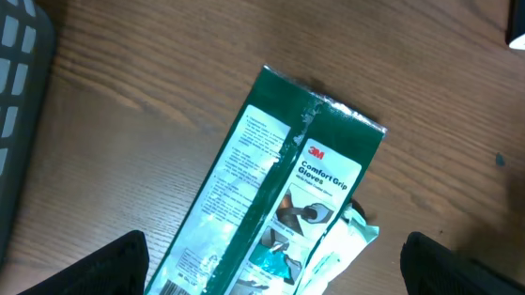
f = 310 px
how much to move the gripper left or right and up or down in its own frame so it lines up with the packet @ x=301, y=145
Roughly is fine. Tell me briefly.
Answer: Shift 3 cm right and 6 cm down.
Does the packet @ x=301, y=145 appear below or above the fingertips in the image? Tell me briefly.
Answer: In the image, the packet @ x=301, y=145 is above the fingertips.
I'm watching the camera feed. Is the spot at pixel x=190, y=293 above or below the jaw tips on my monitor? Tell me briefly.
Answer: The spot at pixel x=190, y=293 appears below the jaw tips in the 2D image.
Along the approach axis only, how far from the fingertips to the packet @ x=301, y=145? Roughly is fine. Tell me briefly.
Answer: I'd say 20 cm.
